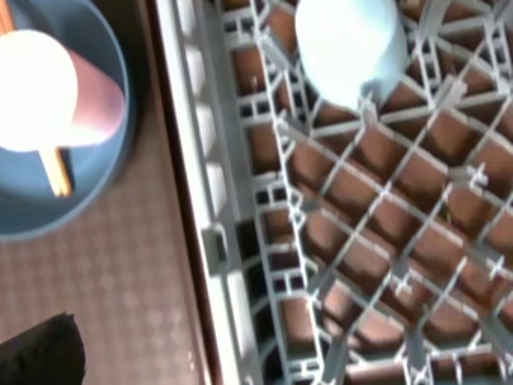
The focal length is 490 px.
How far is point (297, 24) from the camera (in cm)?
27.5
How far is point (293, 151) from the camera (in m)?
0.375
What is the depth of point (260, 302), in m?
0.358
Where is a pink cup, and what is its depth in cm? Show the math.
Pixel: (46, 101)
Edge pixels: (40, 32), (52, 145)
Size in pixels = sqrt((52 - 40)^2 + (145 - 32)^2) = 114 px
True size ≈ 7.4 cm
Distance from the camera = focal length * true size / size in pixels = 490 * 7.4 / 114 = 31.8 cm
